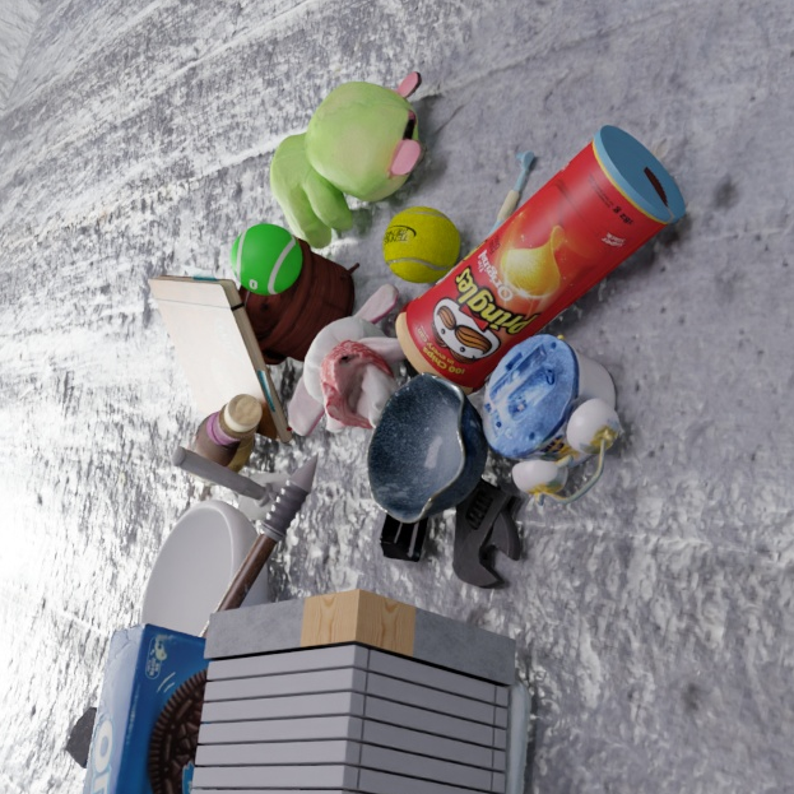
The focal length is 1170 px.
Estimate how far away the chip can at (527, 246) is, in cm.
84.3
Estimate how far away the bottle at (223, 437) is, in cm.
112.6
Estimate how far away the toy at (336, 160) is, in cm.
114.2
